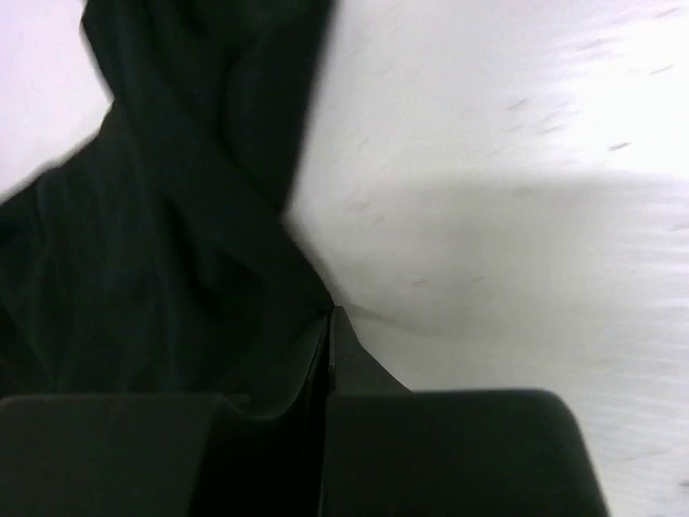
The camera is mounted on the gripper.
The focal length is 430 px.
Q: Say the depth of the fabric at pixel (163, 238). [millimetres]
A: 180 millimetres
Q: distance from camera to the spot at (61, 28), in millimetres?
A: 216 millimetres
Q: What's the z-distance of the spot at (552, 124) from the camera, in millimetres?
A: 110 millimetres
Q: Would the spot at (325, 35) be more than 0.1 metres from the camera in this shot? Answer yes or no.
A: yes
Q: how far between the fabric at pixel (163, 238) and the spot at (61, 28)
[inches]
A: 5.3 inches
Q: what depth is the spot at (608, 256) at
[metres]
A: 0.109 metres
